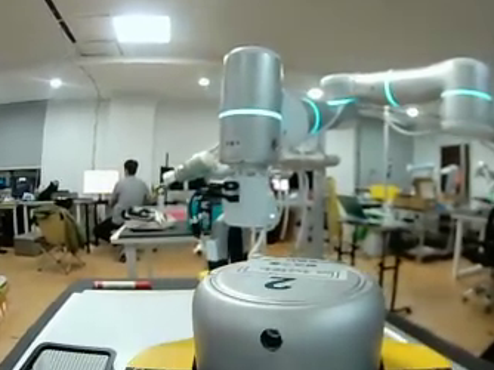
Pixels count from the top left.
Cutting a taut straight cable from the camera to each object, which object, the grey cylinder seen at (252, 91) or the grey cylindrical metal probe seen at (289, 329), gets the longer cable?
the grey cylinder
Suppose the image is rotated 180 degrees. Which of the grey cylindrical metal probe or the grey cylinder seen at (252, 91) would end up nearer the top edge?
the grey cylindrical metal probe
